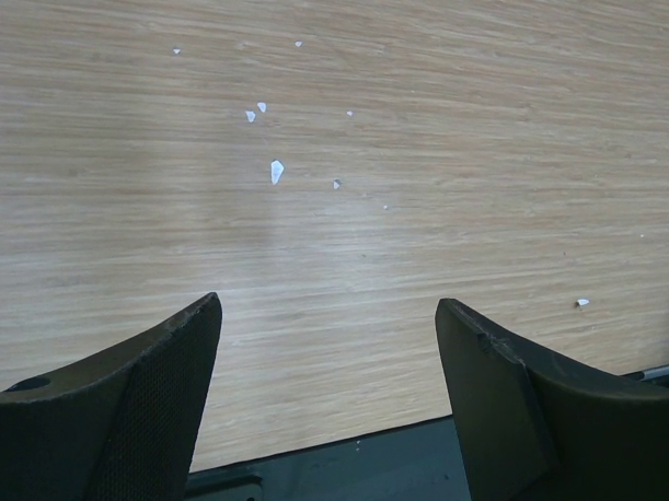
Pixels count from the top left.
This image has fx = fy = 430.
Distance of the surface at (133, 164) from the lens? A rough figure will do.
27 cm.
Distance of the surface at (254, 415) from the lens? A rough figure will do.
33 cm.
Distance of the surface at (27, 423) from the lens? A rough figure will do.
6 cm.
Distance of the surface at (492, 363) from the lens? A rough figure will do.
10 cm.
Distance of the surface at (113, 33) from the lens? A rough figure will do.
26 cm.
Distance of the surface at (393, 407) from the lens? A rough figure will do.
38 cm.
